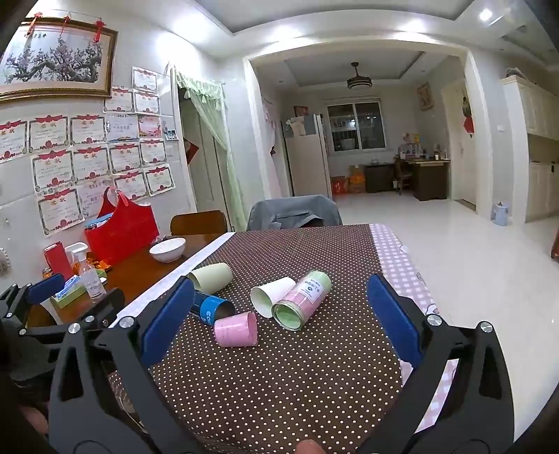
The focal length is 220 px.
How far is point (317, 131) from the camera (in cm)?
365.5
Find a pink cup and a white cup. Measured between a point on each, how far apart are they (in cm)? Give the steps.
Pink cup: pixel (237, 330), depth ≈ 32.5 cm
White cup: pixel (208, 279), depth ≈ 49.9 cm
Gap across the image ≈ 11.0 cm
Depth gap = 49.9 − 32.5 = 17.4 cm
Distance = √(gap across the image² + depth gap²) = √(11.0² + 17.4²) = 20.6 cm
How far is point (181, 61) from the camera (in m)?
1.536
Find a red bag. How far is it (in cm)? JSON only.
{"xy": [131, 229], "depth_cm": 91.4}
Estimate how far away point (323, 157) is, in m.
3.780
